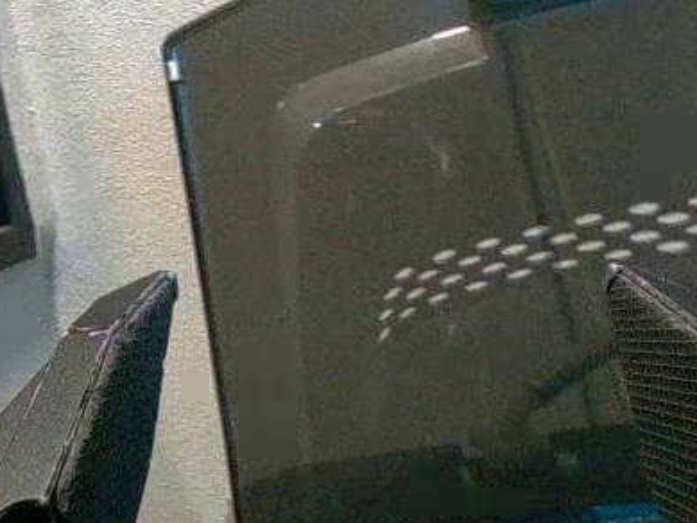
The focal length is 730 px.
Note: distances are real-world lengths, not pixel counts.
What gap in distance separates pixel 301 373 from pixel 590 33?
207 mm

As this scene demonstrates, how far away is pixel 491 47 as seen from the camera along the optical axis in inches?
12.96

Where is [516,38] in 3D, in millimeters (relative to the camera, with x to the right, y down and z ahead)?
(75, -100, 326)

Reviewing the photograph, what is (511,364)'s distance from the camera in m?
0.361

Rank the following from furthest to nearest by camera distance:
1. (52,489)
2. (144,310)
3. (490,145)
1. (490,145)
2. (144,310)
3. (52,489)

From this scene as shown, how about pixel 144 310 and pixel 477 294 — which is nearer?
pixel 144 310

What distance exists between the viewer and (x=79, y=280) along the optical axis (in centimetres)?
53.5

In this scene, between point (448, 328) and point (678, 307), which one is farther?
point (448, 328)

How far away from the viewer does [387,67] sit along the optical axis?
331mm

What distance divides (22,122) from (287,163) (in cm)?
26.4

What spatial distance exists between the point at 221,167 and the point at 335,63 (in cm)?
7.5

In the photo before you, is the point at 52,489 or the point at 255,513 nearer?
the point at 52,489

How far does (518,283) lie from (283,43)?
158mm

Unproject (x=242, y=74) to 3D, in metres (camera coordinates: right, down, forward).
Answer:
(-0.050, -0.089, 0.339)

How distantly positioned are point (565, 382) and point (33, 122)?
39.3 centimetres

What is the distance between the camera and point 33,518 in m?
0.070

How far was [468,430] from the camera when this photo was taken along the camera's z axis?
370 millimetres

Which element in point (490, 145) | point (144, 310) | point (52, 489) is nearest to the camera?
point (52, 489)

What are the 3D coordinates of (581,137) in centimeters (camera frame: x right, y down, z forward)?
(10.5, -5.7, 33.2)

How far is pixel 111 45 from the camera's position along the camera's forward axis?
50.1 centimetres

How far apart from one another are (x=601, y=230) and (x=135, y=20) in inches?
13.69

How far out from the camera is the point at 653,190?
338 millimetres

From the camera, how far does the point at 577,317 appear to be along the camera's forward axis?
13.94 inches
